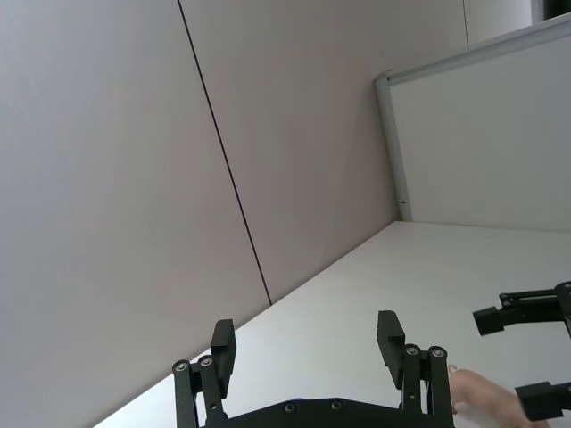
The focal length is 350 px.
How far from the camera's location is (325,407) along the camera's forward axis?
0.127 m

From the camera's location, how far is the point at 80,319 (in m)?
0.448

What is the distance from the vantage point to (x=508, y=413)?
0.287m

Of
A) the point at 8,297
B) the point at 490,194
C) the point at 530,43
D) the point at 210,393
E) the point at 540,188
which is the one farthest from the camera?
the point at 490,194

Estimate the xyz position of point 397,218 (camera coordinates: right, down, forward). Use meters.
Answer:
(0.266, 0.025, 0.847)

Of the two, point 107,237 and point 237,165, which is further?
point 237,165

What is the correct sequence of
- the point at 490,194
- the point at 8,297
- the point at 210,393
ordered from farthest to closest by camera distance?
1. the point at 490,194
2. the point at 8,297
3. the point at 210,393

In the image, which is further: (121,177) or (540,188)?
(540,188)

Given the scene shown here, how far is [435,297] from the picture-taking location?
0.534m

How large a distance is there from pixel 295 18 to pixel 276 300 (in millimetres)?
502

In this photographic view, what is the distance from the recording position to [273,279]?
25.24 inches

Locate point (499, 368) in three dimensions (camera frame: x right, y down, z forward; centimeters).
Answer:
(23.6, 17.8, 38.7)

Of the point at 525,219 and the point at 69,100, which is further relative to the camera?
the point at 525,219

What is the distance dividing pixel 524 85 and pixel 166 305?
66.4 centimetres

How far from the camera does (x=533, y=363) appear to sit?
0.382 metres

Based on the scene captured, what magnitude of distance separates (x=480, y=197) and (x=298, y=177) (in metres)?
0.359

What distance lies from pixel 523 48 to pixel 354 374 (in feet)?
1.812

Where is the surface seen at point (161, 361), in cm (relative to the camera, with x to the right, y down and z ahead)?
(-18.7, 22.9, 52.2)

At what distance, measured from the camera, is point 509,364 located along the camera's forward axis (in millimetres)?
389

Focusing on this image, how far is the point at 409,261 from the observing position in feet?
2.141

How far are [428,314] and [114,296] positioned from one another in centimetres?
44.0

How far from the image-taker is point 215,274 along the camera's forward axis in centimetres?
56.8

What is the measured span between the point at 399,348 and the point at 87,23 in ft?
1.610
